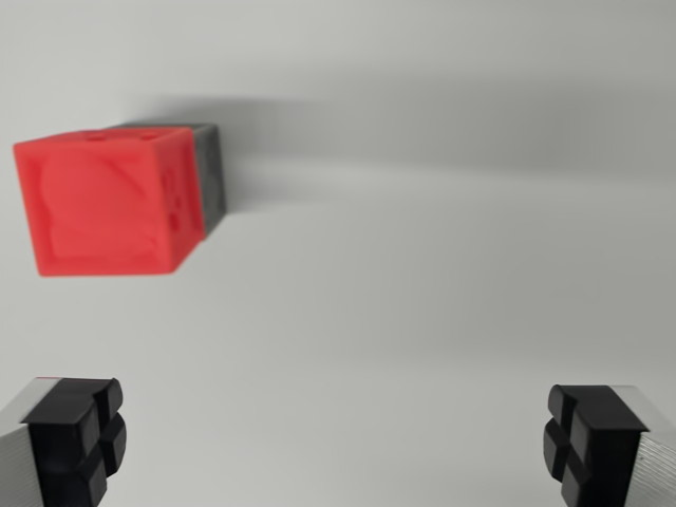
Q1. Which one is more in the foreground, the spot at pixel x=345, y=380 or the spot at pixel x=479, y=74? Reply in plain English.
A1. The spot at pixel x=479, y=74, by the look of it.

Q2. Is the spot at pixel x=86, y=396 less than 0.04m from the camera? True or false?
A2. false

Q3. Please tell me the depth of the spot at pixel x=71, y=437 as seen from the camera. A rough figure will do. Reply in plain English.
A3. 0.09m from the camera.

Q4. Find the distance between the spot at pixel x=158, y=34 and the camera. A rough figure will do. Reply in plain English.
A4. 0.29m.

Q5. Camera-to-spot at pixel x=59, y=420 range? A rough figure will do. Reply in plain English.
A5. Around 0.09m.

